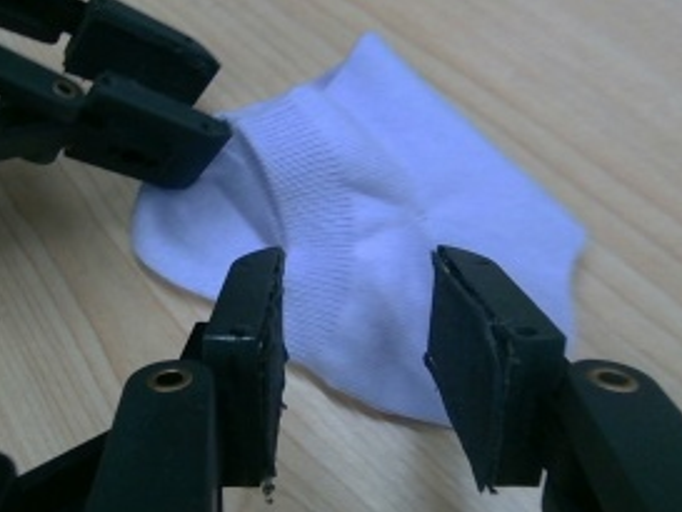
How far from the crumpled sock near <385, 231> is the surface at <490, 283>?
1.6 inches
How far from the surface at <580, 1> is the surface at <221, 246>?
6.2 inches
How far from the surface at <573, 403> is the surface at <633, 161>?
4.8 inches
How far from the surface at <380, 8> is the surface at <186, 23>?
2.9 inches
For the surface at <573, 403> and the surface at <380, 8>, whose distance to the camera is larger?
the surface at <380, 8>
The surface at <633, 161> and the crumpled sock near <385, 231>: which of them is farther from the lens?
the surface at <633, 161>
